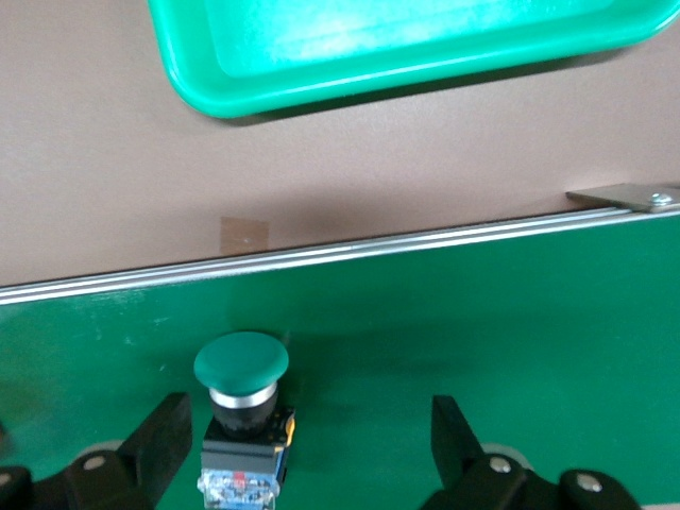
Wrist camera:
Query: The shallow green plastic tray located at <239, 57>: still ahead of the fingertips after they advance 4 cm in the direction they face?
1: No
2: Yes
Result: 2
Query: The green-capped button: still ahead of the fingertips after they advance 3 cm in the direction they face?
1: No
2: Yes
Result: 1
Query: I need to center on the green-capped button. Shift left or right?
1: right
2: left
Result: 2
